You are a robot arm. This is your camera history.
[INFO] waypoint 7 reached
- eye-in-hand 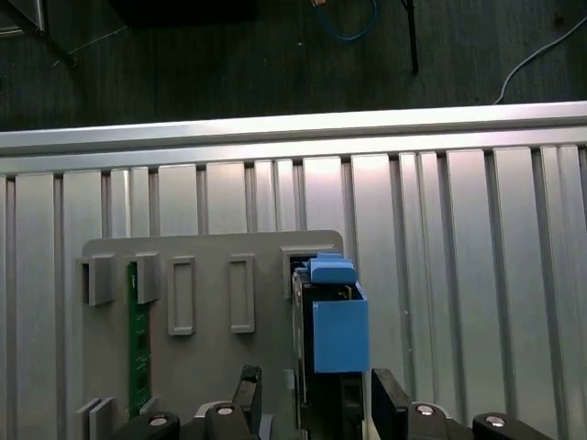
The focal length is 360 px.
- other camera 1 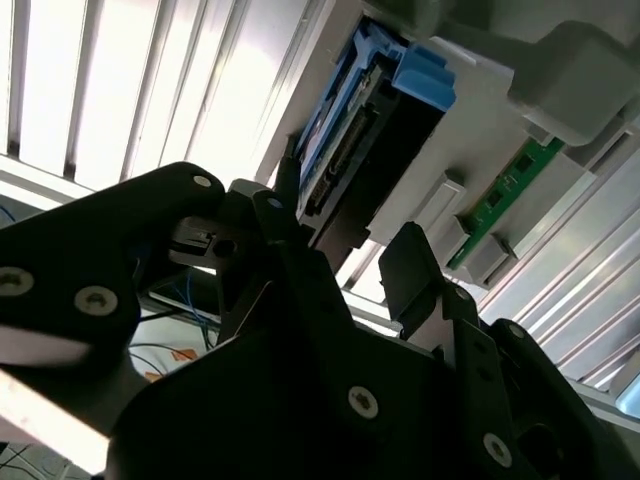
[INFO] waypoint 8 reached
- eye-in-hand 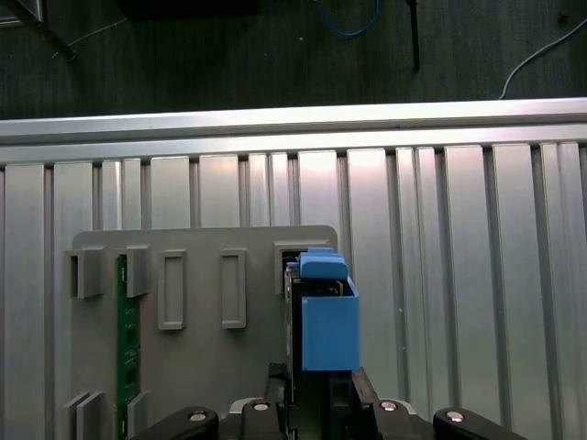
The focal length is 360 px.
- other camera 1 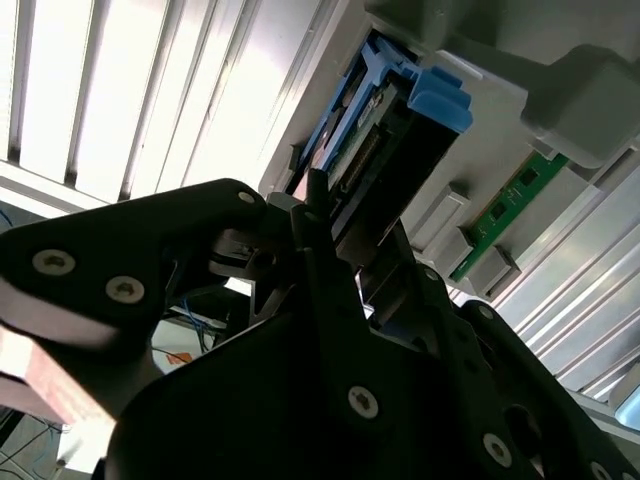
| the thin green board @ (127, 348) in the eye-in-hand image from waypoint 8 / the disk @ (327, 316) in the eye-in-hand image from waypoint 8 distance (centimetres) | 19.2 |
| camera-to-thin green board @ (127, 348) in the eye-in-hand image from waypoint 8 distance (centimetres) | 25.8 |
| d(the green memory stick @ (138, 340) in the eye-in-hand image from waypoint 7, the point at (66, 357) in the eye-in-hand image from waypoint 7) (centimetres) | 7.6 |
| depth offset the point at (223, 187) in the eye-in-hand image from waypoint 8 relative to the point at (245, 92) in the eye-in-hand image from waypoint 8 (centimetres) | -84.4 |
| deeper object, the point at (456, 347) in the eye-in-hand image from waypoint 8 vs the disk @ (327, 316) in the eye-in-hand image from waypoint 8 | point at (456, 347) in the eye-in-hand image from waypoint 8 |
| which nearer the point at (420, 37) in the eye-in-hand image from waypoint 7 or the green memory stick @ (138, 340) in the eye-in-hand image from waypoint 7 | green memory stick @ (138, 340) in the eye-in-hand image from waypoint 7 |
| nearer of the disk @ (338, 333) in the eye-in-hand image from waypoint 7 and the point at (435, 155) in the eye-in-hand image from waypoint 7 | disk @ (338, 333) in the eye-in-hand image from waypoint 7 |
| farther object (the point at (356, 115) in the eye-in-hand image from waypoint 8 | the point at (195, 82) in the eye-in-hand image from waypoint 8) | point at (195, 82) in the eye-in-hand image from waypoint 8 |
